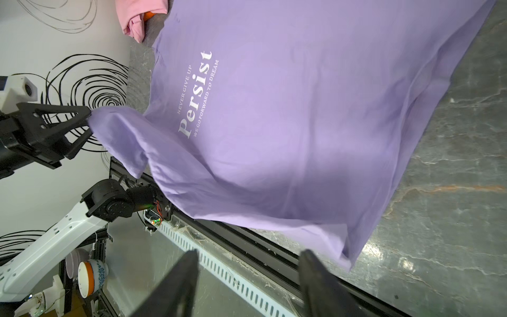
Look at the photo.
Please tell me how far I should go up or down in the gripper's frame to center on the lavender shirt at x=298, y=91. Roughly is fine. Answer: About 49 mm up.
What's the sideways correction so the jaws line up with the lavender shirt? Roughly is fine. Answer: Estimate: 80 mm right.
